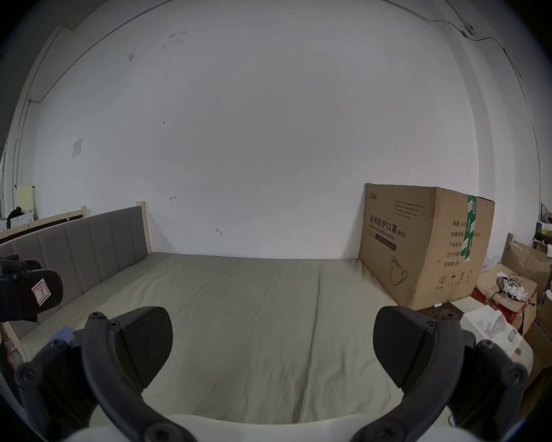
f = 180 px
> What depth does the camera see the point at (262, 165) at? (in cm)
104.0 cm
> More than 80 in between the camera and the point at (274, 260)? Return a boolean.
false
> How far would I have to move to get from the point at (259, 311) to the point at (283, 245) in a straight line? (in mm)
550 mm
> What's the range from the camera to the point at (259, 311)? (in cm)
61.7 cm
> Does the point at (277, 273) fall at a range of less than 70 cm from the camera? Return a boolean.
false
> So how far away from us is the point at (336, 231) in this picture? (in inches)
43.5 in
